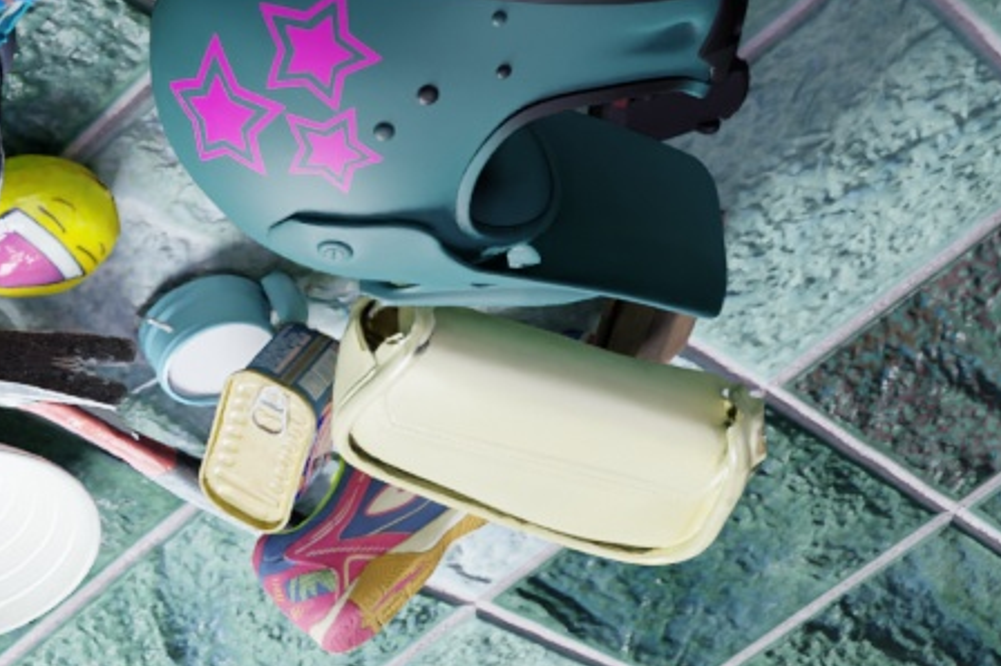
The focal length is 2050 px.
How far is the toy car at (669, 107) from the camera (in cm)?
106.4
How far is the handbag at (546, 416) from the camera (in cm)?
103.9
